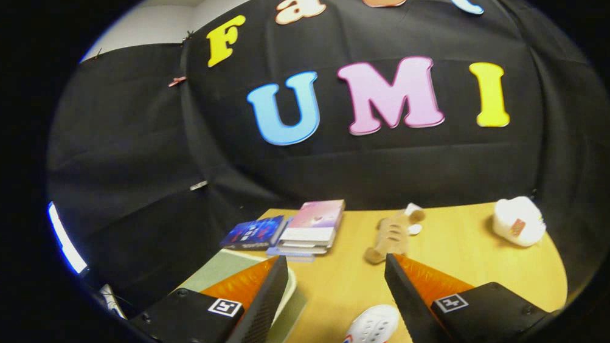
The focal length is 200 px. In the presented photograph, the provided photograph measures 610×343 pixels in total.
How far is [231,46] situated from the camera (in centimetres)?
82.9

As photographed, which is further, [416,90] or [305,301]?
[416,90]

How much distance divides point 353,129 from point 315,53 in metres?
0.410

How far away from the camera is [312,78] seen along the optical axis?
0.733 metres

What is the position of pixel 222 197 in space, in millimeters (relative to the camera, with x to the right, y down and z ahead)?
(-521, 177, 1164)

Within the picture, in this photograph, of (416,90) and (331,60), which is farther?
(331,60)

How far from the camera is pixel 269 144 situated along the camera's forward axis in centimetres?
92.5

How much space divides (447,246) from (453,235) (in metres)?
0.061

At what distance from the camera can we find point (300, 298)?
37.5cm

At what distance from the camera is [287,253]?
0.582 meters

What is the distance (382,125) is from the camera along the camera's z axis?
2.276 feet

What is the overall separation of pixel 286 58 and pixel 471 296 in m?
0.956

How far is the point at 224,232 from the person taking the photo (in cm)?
113.8

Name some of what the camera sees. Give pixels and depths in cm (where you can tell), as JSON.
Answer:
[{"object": "counter", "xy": [338, 278], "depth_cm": 45.9}, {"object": "white shoe", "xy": [364, 340]}, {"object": "box", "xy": [229, 267], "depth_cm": 43.7}, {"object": "books", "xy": [314, 225], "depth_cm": 60.4}]

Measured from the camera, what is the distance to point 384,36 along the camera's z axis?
556 millimetres

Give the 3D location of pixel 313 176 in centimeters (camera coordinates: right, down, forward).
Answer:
(3.7, 2.6, 89.1)

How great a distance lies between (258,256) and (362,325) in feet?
1.495

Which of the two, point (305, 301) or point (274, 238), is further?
point (274, 238)
